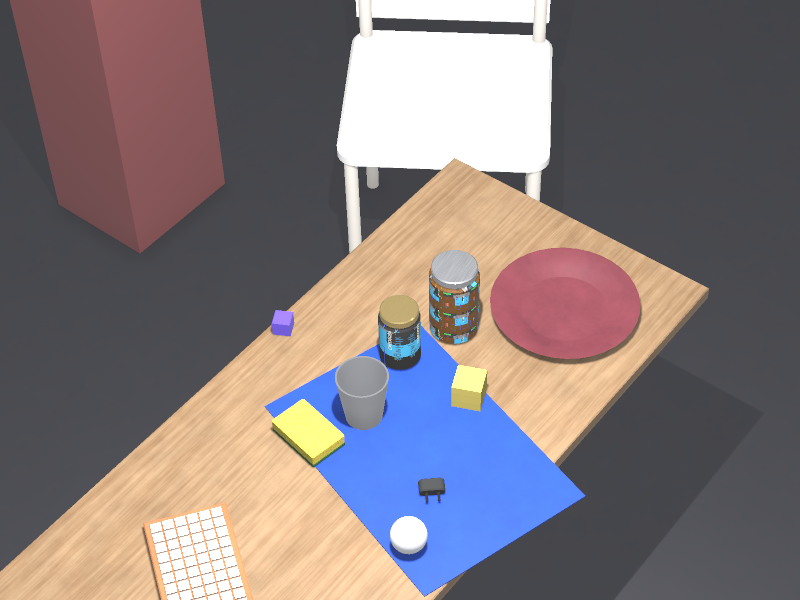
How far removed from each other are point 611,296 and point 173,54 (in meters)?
1.27

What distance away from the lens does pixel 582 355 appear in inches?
108.15

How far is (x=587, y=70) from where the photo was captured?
14.051 feet

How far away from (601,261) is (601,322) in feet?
0.42

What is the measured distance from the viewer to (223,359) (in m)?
3.65

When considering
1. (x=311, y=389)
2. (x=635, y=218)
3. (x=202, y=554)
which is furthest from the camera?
(x=635, y=218)

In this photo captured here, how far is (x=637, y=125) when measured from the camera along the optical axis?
413.8cm

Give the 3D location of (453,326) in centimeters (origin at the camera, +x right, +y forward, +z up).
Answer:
(8.9, 275.6, -4.4)

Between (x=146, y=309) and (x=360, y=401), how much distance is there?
1.27 metres

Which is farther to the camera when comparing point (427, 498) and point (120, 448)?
point (120, 448)

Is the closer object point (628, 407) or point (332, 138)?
point (628, 407)

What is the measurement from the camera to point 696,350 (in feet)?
11.95

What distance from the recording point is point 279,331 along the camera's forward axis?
2.81 metres

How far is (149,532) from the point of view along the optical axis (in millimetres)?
2535

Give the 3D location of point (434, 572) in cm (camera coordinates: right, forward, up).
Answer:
(5.2, 249.1, -40.8)

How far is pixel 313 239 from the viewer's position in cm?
389.4

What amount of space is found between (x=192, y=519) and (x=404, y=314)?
47.0 centimetres
